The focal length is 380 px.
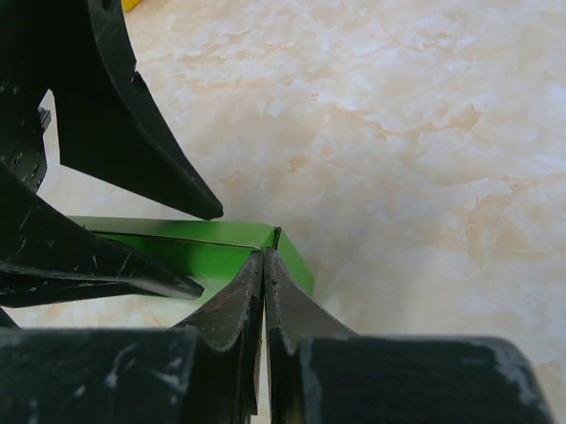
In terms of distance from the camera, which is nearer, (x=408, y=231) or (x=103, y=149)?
(x=103, y=149)

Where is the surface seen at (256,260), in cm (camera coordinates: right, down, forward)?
(-0.9, 1.7, 13.1)

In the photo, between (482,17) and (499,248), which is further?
(482,17)

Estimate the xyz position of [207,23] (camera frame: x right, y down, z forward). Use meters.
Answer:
(-0.074, -0.186, 0.363)

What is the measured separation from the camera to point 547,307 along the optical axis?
0.188 metres

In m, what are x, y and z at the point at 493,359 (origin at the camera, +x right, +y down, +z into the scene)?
(0.018, 0.013, 0.033)

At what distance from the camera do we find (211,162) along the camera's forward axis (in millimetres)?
291

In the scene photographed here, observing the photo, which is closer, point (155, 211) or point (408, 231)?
point (408, 231)

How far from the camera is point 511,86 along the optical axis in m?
0.239

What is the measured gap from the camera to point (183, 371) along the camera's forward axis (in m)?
0.031

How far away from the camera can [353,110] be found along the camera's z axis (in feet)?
0.886

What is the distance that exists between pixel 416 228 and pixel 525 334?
7.5cm

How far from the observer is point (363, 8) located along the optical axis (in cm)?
30.7

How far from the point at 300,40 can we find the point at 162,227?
0.725 feet

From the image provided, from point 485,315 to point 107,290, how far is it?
18.4cm

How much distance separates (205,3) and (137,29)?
0.082 meters

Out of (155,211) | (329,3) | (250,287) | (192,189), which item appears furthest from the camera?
(329,3)

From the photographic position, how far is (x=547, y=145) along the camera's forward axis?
0.218m

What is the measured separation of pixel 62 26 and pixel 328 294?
18.2cm

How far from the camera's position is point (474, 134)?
235 millimetres

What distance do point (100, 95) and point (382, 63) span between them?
0.217 metres

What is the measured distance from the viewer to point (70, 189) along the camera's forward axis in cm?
33.1

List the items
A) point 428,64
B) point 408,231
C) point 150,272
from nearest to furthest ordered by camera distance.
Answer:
point 150,272 < point 408,231 < point 428,64
